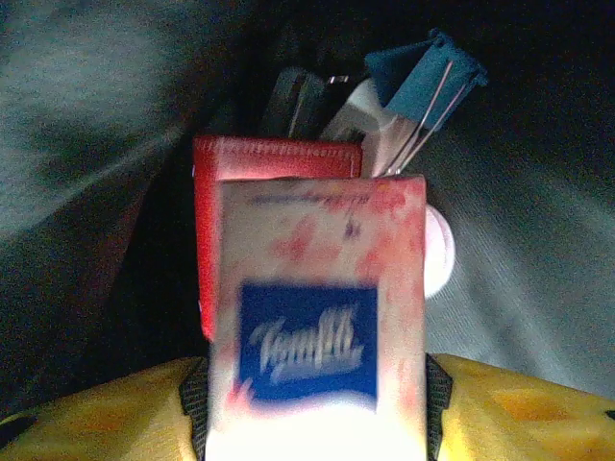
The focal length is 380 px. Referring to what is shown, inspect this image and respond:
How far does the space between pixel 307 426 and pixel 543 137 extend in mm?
184

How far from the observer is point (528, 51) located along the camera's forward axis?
7.37 inches

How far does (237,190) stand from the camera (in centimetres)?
8.3

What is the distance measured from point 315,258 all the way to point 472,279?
162 mm

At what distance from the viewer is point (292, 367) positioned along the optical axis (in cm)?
7.8

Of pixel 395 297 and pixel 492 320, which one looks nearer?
pixel 395 297

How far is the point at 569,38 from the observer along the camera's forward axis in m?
0.18

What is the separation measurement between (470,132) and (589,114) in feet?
0.17

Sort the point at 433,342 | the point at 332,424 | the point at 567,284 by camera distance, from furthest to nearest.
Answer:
the point at 433,342
the point at 567,284
the point at 332,424

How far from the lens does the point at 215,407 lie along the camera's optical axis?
0.08m

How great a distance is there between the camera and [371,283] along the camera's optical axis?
0.08 m

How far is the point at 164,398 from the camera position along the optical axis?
0.228 feet

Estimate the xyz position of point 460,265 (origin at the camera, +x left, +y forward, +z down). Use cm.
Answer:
(-8.7, 21.6, 2.0)

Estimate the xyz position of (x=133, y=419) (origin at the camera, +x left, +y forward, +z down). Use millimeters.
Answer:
(30, 63, 32)

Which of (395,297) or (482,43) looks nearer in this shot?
(395,297)

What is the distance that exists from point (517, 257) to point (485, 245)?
0.02 meters

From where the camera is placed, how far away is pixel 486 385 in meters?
0.07

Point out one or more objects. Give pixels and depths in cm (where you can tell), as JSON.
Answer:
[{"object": "red-and-white tissue pack", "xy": [316, 318], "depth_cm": 8.0}, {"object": "red case", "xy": [279, 158]}]
